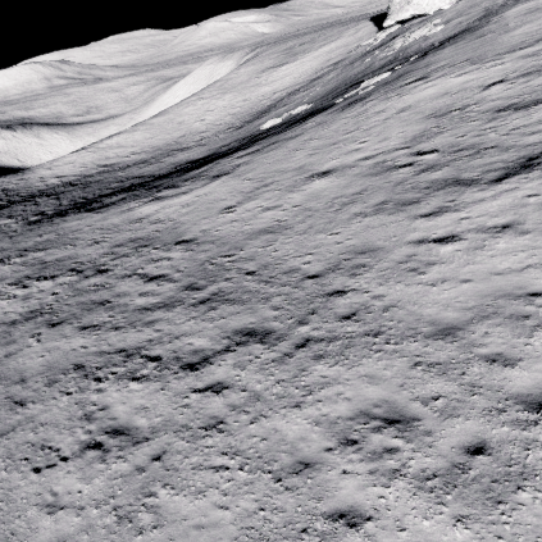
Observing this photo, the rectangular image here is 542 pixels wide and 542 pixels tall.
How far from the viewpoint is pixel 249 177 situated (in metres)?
21.8

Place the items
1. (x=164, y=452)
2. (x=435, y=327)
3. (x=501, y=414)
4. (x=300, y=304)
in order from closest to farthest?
(x=501, y=414) → (x=164, y=452) → (x=435, y=327) → (x=300, y=304)

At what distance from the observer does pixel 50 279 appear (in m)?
18.0

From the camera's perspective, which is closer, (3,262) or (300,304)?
(300,304)

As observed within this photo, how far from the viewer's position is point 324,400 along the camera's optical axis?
8434 millimetres

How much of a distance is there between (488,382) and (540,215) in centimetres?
569

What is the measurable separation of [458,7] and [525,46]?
1011 inches

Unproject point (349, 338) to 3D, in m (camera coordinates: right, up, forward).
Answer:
(1.75, -1.59, 9.72)

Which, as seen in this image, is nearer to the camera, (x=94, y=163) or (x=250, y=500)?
(x=250, y=500)

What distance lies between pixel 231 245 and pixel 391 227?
5776mm

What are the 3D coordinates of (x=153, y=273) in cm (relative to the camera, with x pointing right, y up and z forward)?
(-467, -11, 1561)

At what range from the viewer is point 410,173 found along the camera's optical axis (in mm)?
15643

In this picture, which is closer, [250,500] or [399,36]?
[250,500]

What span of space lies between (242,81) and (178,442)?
63514 mm

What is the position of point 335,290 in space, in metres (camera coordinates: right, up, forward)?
(1.67, -0.54, 11.42)

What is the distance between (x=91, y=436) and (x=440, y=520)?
7.25m

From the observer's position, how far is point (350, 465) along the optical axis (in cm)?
715

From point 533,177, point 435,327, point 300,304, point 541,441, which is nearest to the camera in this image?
point 541,441

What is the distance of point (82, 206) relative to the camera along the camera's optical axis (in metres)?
31.4

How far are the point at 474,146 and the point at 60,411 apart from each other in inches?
625

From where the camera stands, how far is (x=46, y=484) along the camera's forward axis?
26.6 feet

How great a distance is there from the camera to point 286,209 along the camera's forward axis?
16668mm

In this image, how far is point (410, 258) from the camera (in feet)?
38.0
